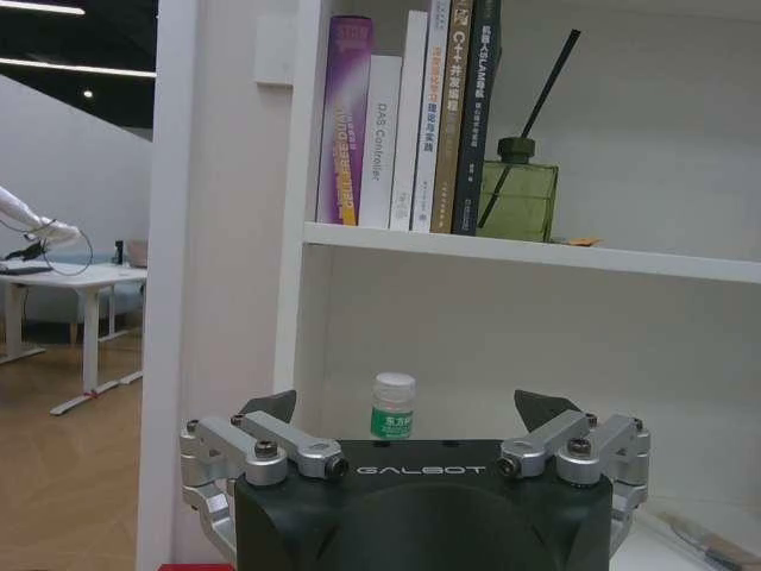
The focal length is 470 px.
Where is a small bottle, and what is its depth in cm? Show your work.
Pixel: (395, 387)
Endpoints: (373, 404), (412, 407)
Size in the image = √((412 - 373)² + (407 - 404)²) = 39 px
True size ≈ 3.8 cm
Depth = focal length · true size / size in the image = 470 · 3.8 / 39 = 45.8 cm
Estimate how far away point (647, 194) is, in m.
0.64
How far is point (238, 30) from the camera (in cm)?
63.2
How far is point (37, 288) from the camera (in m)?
3.60
